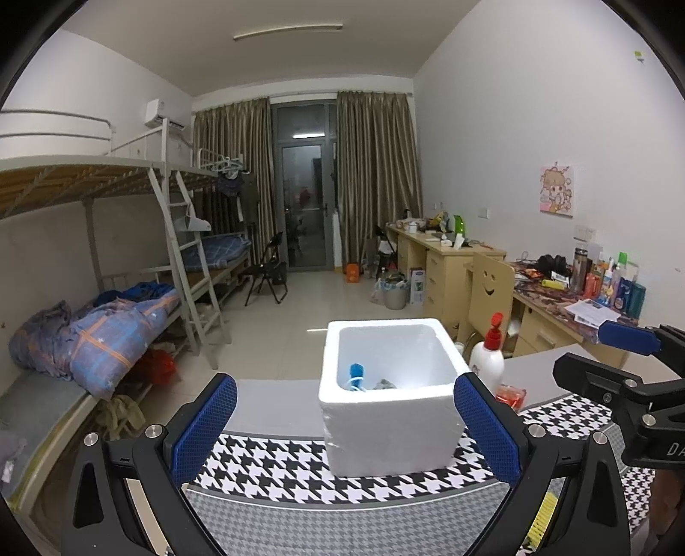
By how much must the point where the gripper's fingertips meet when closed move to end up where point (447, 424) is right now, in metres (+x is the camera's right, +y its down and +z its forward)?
(0.118, 0.110, 0.131)

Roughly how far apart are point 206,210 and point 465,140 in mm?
3541

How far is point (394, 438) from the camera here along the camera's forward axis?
0.27 m

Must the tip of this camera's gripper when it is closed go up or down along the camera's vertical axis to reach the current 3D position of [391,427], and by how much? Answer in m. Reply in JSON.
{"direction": "down", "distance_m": 0.107}

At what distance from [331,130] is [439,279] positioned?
113.05 inches

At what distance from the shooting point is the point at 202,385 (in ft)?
5.05

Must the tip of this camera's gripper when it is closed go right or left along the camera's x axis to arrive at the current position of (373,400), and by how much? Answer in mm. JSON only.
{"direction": "right", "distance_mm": 29}

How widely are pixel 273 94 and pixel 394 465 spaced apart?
13.977 feet

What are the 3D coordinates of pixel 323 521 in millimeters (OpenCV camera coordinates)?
(-26, 279, 239)

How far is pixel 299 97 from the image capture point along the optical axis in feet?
9.84

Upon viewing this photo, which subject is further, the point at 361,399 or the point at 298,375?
the point at 298,375

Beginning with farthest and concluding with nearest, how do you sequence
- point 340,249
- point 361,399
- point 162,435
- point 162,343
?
1. point 340,249
2. point 162,343
3. point 361,399
4. point 162,435

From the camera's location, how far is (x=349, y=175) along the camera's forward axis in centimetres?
341.6

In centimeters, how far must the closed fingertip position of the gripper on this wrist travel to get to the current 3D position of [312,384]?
40.9

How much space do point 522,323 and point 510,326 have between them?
10.0 centimetres

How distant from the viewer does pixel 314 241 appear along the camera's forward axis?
389.8 centimetres

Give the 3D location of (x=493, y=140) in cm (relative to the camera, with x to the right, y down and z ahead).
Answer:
(122.7, -129.2, 162.1)

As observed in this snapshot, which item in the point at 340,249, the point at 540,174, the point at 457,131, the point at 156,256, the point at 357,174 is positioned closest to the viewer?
the point at 540,174

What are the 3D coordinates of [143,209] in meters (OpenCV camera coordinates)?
(-2.251, -0.993, 2.199)

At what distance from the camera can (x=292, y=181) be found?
11.728 feet

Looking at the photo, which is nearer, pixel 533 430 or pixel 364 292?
pixel 533 430

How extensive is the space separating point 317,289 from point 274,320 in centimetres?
91.2

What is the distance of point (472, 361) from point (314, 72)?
4.08 meters

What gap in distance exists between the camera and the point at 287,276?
3.86 m

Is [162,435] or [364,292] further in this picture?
[364,292]

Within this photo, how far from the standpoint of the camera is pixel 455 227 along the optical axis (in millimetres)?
2478

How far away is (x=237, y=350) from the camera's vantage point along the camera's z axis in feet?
6.45
